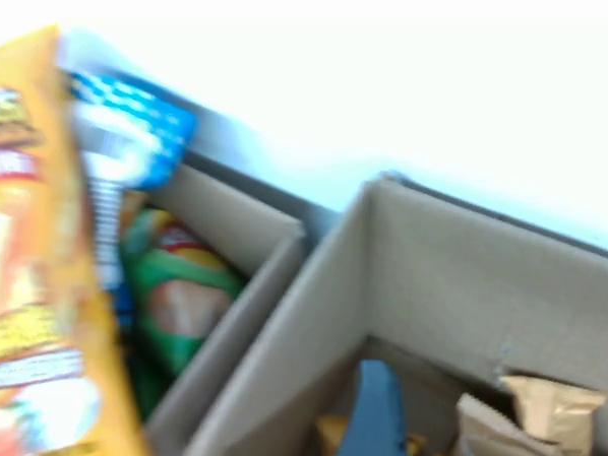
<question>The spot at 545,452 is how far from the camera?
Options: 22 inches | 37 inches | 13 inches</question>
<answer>13 inches</answer>
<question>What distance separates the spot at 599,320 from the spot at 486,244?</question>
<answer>3 inches</answer>
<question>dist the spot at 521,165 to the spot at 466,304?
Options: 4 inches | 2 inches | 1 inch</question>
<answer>4 inches</answer>
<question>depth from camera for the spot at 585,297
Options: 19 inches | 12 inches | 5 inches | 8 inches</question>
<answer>12 inches</answer>
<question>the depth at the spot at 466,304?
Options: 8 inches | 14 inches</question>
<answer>14 inches</answer>
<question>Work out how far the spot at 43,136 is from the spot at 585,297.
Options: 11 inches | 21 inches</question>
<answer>11 inches</answer>
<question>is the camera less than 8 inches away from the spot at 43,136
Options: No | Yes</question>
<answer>No</answer>
